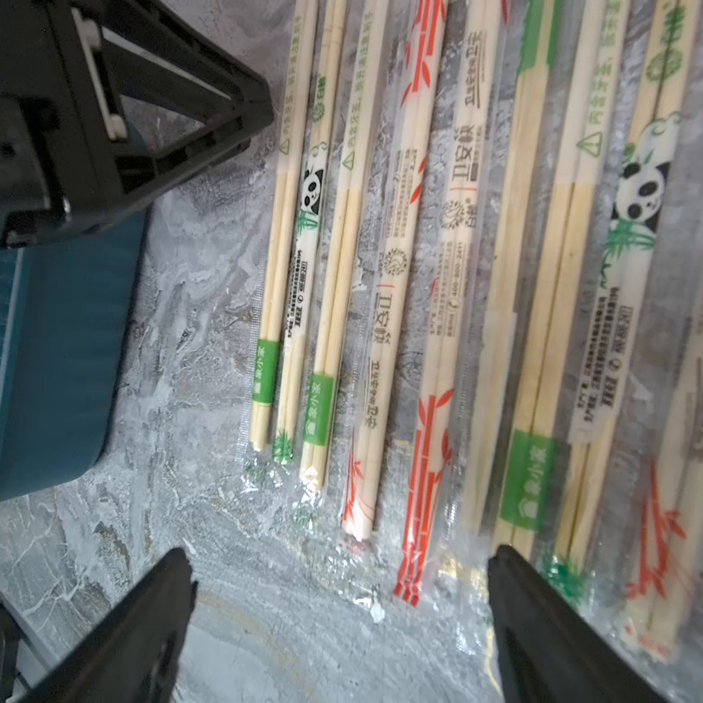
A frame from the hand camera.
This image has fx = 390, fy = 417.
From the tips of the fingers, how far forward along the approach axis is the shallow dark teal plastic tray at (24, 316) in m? 0.114
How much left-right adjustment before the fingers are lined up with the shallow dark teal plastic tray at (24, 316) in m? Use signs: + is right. -0.158
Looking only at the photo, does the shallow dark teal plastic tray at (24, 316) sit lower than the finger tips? no
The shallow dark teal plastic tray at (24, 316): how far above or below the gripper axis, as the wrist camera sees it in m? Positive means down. -0.015
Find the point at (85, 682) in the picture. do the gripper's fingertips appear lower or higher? higher
